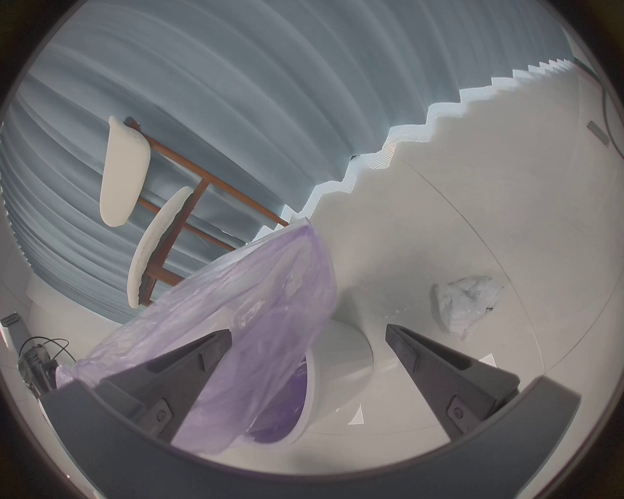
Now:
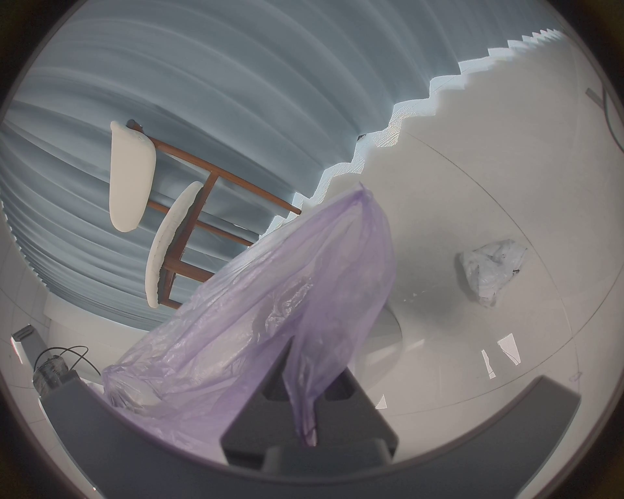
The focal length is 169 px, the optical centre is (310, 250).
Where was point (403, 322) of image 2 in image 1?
[376, 347]
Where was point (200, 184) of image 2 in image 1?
[190, 190]
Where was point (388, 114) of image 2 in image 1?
[383, 137]
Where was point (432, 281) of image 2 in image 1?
[407, 309]
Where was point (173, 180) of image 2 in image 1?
[165, 180]
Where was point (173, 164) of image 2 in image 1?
[166, 165]
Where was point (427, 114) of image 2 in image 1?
[422, 140]
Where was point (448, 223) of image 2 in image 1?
[428, 253]
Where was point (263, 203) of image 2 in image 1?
[251, 213]
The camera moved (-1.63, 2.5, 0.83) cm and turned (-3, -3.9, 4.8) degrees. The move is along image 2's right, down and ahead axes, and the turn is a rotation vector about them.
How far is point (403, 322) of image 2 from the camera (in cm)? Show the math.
Match in image 1: (376, 347)
Lens distortion: too large to triangulate
Depth by eye ≈ 31.0 cm
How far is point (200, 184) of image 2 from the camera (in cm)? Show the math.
Match in image 1: (190, 190)
Lens distortion: too large to triangulate
Depth by eye ≈ 41.8 cm
